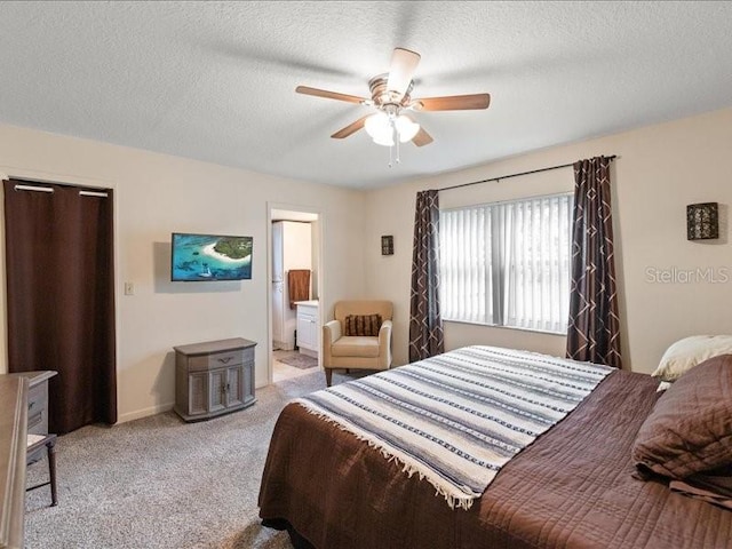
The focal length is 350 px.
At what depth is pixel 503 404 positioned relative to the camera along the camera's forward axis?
182 centimetres

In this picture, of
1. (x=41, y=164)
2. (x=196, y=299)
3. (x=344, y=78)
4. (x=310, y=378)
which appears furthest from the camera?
(x=310, y=378)

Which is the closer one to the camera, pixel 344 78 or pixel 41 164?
pixel 344 78

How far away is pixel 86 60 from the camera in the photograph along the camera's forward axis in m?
1.82

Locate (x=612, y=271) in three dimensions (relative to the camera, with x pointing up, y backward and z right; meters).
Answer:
(0.02, -2.88, 2.00)

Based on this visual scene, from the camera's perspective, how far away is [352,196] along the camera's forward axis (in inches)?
194

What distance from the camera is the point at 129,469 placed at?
2424mm

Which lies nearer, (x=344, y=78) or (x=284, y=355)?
(x=344, y=78)

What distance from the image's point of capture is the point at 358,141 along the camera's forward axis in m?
3.03

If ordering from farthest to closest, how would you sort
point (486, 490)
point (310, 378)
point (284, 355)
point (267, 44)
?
point (284, 355) → point (310, 378) → point (267, 44) → point (486, 490)

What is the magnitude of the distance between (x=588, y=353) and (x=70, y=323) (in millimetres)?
4292

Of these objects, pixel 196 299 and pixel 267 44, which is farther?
pixel 196 299

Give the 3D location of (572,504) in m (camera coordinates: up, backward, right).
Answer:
(-0.68, -1.05, 0.61)

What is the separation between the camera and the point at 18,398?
5.28 feet

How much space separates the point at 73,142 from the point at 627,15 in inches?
147

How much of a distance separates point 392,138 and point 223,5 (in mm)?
1024

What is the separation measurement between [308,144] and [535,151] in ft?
6.89

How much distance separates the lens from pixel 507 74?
6.52 feet

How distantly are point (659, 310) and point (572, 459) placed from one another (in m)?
2.12

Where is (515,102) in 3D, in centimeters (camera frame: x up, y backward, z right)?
(113, -232, 98)

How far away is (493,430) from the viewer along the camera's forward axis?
153cm

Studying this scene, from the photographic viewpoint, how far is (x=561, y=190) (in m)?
3.21

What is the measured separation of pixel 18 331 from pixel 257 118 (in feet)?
7.94
